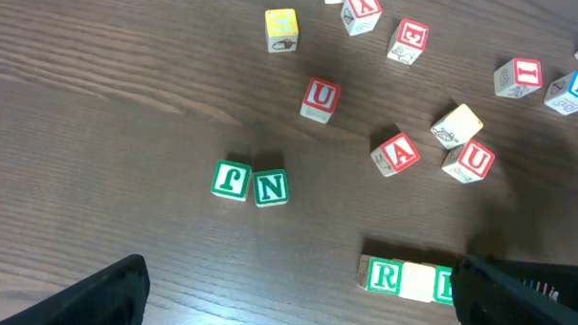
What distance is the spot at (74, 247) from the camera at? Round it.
28 cm.
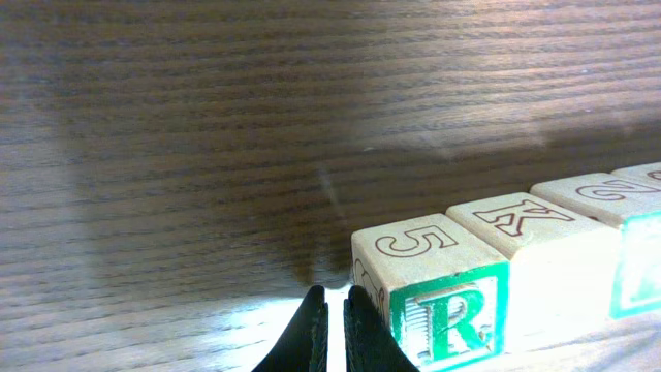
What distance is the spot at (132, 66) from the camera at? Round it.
7 cm.
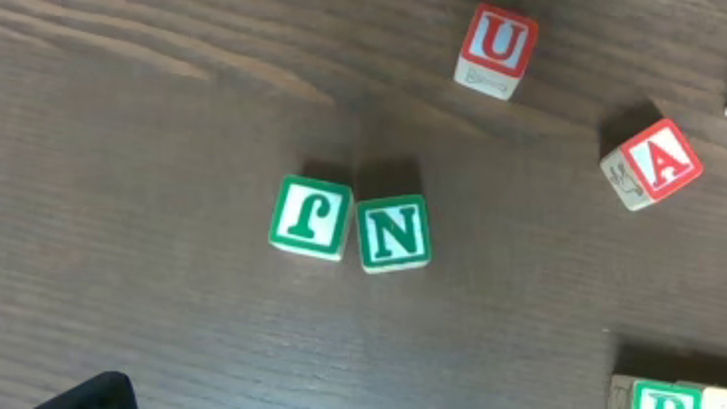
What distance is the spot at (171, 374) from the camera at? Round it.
30 cm.
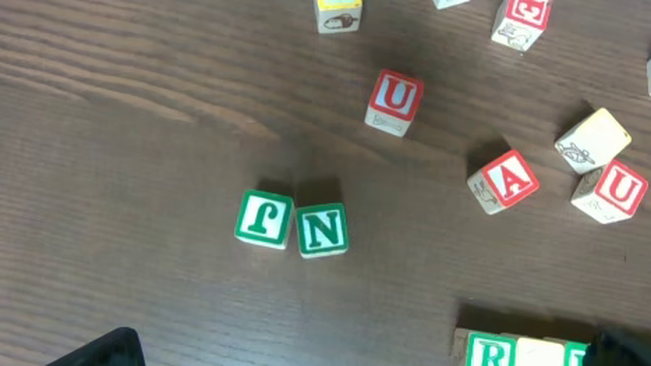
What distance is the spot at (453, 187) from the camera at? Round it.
31 cm.
